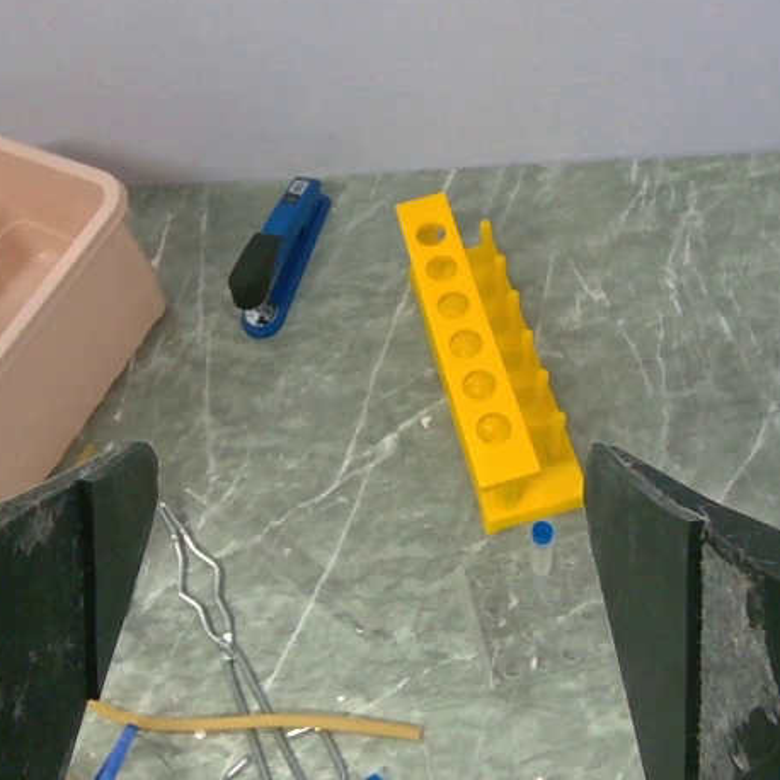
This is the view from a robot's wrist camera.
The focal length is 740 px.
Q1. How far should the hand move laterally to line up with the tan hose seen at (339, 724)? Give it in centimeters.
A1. Left 3.1 centimeters

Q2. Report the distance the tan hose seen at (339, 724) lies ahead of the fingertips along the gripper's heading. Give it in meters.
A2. 0.048 meters

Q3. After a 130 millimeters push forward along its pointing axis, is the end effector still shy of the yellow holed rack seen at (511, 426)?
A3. Yep

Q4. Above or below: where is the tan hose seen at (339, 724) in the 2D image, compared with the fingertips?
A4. Below

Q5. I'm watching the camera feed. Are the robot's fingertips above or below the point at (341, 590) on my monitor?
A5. Above

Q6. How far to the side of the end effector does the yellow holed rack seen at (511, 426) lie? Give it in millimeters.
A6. Right 77 millimeters

